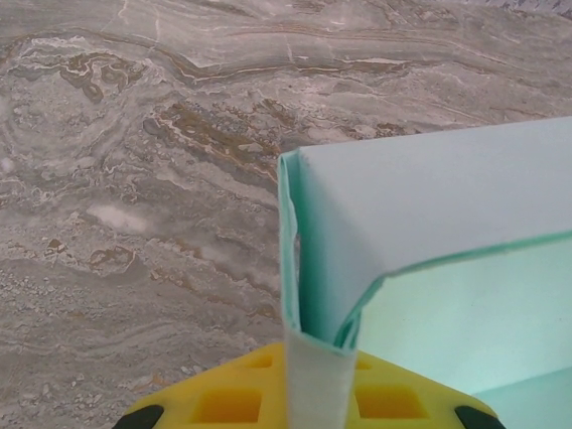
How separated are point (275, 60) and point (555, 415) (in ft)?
0.969

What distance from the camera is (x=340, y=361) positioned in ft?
0.196

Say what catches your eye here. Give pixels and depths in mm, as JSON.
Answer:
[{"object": "box", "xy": [459, 201], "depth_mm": 74}]

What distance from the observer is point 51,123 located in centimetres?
25.1

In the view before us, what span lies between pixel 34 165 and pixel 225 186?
10.9 cm

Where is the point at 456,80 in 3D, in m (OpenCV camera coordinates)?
(0.162, -0.128, 0.368)

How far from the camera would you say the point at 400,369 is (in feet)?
0.245

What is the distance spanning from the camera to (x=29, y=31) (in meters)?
0.287

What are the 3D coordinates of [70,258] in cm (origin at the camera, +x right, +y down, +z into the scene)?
(-11.2, 2.3, 21.0)

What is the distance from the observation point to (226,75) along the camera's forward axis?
30.6cm

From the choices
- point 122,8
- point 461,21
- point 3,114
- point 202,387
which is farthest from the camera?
point 461,21

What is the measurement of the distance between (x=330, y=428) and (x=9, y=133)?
10.40 inches

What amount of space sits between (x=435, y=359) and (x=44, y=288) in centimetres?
18.5

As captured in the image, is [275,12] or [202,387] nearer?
[202,387]

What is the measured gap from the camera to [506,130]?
0.341 ft

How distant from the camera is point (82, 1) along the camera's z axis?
31.5cm

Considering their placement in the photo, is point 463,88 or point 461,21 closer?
point 463,88

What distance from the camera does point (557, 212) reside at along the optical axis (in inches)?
2.74
